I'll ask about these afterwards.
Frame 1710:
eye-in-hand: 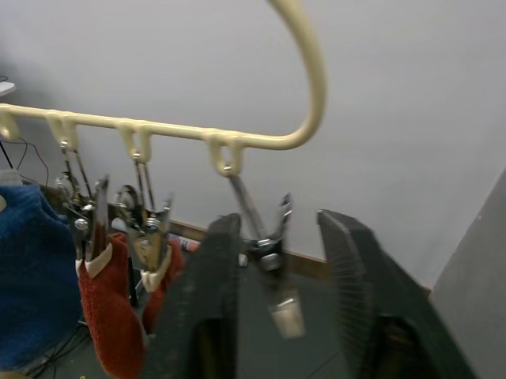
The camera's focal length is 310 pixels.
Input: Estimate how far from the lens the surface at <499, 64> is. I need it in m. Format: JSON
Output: {"answer_m": 0.552}
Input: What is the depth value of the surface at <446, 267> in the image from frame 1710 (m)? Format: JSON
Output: {"answer_m": 0.794}
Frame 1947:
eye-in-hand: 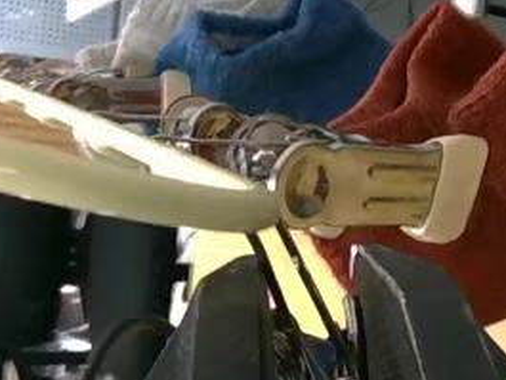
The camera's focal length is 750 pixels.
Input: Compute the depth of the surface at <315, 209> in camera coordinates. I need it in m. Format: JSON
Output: {"answer_m": 0.098}
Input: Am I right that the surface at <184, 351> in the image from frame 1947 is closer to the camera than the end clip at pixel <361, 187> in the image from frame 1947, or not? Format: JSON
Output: {"answer": true}
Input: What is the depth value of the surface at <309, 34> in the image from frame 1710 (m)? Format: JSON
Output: {"answer_m": 0.131}
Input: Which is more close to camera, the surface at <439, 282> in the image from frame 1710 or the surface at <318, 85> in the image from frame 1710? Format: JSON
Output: {"answer": "surface at <318, 85> in the image from frame 1710"}
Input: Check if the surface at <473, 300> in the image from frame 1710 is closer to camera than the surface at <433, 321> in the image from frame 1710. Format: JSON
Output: {"answer": false}
